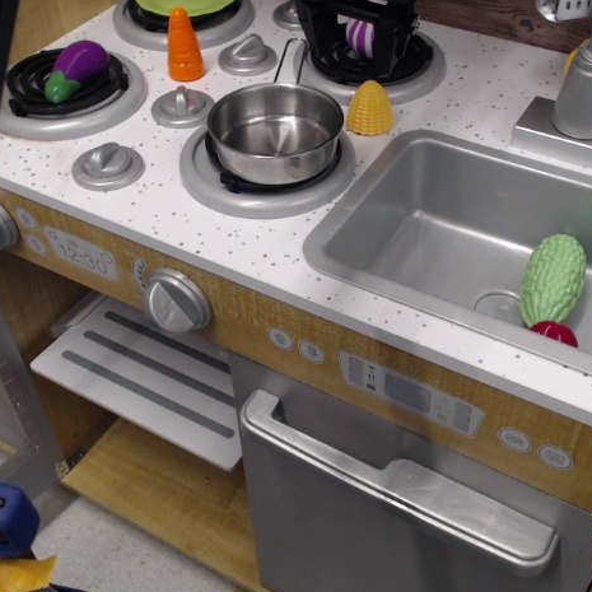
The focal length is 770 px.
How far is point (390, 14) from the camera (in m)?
0.533
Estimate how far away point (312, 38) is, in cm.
58.4
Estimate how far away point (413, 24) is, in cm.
53.6
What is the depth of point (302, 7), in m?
0.560
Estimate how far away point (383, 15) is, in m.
0.534
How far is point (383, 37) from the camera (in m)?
0.543
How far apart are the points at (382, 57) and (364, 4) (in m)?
0.039
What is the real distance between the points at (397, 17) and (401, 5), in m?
0.008
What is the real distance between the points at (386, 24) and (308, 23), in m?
0.069
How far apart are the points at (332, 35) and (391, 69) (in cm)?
6.5
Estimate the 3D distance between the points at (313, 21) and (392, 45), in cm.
6.6
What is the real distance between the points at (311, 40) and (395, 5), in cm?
8.0
